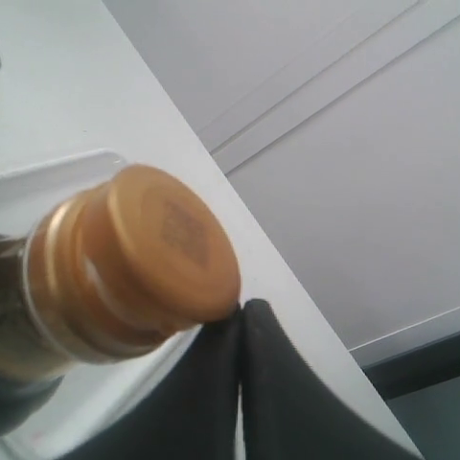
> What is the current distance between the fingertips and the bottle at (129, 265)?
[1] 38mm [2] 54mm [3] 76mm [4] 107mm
[1]
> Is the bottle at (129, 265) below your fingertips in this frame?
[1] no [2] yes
[1]
